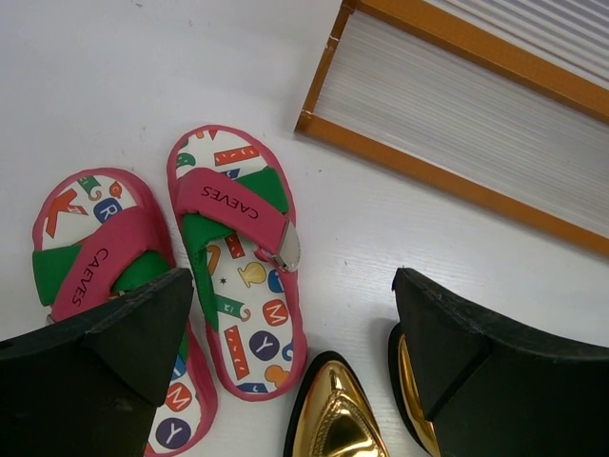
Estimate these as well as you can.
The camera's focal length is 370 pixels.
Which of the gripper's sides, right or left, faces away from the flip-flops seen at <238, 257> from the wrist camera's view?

Right

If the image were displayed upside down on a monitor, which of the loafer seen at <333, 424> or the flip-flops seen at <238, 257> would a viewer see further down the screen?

The flip-flops

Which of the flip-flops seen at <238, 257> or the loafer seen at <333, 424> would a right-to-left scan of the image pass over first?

The loafer

